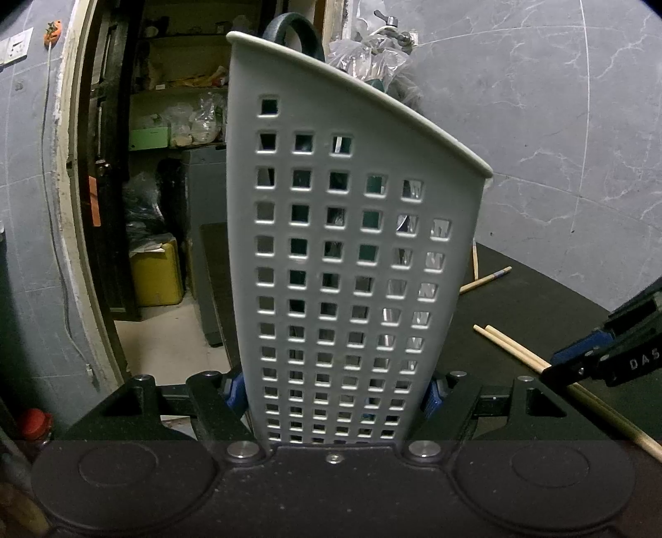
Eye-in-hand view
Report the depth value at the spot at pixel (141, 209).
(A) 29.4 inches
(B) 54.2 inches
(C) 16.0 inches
(B) 54.2 inches

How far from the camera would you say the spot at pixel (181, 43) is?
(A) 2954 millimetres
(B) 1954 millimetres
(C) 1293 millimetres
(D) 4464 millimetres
(C) 1293 millimetres

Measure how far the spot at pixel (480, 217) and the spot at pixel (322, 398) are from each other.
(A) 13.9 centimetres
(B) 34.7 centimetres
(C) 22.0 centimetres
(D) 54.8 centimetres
(D) 54.8 centimetres

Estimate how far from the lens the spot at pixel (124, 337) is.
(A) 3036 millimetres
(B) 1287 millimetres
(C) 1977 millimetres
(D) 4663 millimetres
(B) 1287 millimetres

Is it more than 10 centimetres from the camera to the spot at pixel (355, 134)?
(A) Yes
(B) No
(B) No

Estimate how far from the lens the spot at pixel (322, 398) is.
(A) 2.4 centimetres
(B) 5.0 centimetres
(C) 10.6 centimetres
(C) 10.6 centimetres

